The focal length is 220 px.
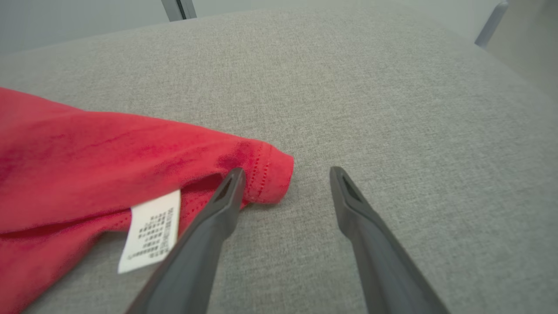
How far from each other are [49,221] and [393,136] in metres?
0.188

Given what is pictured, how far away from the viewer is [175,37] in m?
0.243

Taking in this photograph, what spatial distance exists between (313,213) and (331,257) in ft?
0.072

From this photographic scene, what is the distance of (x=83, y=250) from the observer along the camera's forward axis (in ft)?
0.324

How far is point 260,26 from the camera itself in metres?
0.247

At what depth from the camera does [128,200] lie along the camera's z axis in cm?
10.0

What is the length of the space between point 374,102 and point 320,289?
0.129 metres

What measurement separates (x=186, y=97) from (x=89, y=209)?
0.336ft

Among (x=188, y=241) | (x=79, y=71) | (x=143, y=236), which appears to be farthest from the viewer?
(x=79, y=71)

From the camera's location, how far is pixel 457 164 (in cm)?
12.7

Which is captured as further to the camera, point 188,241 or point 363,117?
point 363,117

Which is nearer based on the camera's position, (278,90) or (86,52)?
(278,90)

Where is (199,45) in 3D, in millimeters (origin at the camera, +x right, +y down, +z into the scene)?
(-82, -116, 222)

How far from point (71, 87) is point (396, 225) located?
27.5cm

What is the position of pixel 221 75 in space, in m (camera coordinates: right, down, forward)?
(-0.049, -0.070, 0.185)

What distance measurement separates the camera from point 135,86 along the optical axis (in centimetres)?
18.1

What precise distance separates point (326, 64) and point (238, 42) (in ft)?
0.320

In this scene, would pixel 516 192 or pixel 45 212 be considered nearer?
pixel 45 212

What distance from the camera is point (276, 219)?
110 millimetres

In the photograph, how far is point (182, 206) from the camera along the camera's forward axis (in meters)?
0.104

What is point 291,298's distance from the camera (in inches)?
3.60

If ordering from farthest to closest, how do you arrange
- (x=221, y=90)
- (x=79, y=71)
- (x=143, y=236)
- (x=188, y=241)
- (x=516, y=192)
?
(x=79, y=71)
(x=221, y=90)
(x=516, y=192)
(x=143, y=236)
(x=188, y=241)

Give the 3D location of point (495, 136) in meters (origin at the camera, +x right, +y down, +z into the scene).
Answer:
(0.144, -0.014, 0.139)
